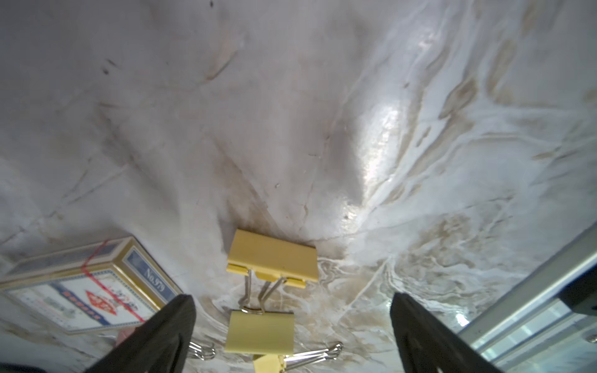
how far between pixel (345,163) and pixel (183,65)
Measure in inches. 3.1 inches
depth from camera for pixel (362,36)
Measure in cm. 7.6 centimetres
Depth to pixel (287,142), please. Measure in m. 0.097 metres
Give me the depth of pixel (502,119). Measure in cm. 9.1 centimetres
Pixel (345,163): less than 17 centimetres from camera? yes
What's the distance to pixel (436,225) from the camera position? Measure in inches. 4.8 inches
